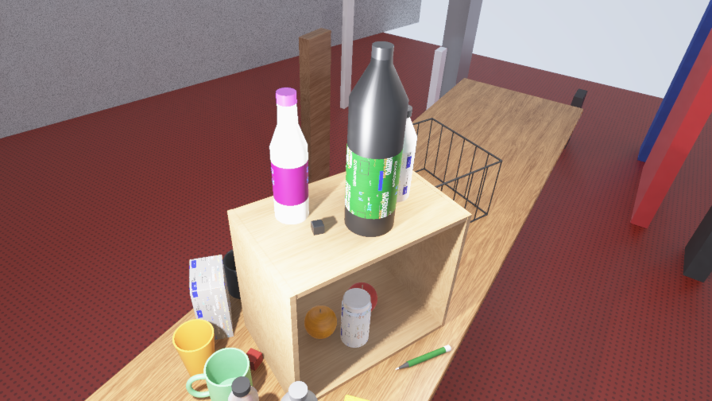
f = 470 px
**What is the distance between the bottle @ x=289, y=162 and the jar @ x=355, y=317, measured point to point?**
14 in

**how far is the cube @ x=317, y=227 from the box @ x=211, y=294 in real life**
11 in

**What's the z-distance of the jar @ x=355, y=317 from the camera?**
36 in

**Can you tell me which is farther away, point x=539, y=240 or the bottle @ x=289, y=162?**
point x=539, y=240

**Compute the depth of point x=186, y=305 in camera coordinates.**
87 in

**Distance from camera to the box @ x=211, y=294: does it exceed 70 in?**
no

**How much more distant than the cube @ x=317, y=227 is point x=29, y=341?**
48 in

